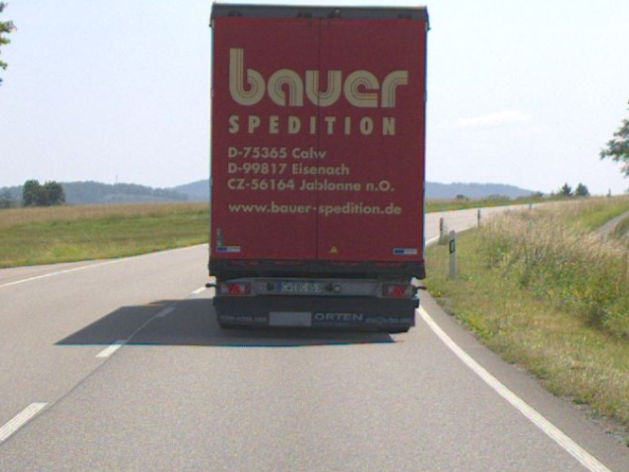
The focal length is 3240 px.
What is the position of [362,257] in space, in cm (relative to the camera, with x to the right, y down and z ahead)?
(56, 25, 3753)

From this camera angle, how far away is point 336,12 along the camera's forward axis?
37.3 metres

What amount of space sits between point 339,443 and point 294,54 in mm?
16371

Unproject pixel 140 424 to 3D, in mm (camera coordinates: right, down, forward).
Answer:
(-1244, 1332, 23109)

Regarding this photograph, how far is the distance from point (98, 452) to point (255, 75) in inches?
689

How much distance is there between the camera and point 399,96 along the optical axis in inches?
1473

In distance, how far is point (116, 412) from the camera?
24.2m

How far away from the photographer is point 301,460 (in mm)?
20078

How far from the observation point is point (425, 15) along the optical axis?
37.4m

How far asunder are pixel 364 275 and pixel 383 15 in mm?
7655

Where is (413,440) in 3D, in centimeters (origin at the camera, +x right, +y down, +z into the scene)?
(68, 137, 2199)

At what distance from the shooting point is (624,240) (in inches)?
2079

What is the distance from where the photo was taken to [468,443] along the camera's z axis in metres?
21.6

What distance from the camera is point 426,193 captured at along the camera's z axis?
3743 cm

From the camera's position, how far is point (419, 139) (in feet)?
123
